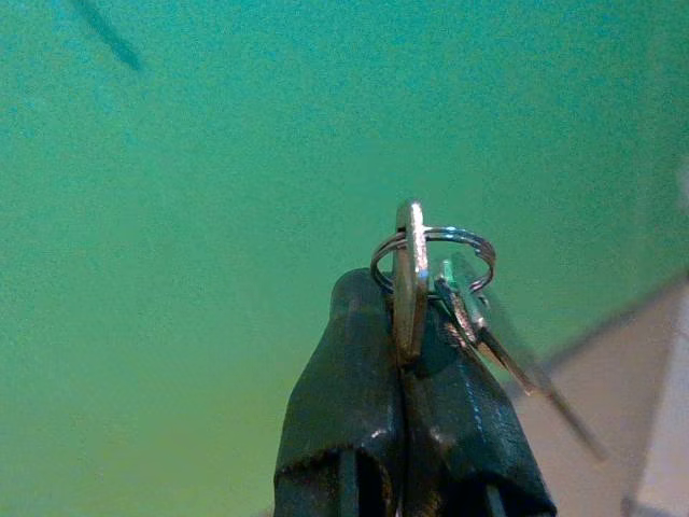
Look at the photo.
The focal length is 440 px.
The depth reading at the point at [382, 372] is 65 mm.
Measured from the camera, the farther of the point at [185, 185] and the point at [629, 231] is the point at [629, 231].
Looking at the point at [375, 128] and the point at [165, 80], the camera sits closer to the point at [165, 80].
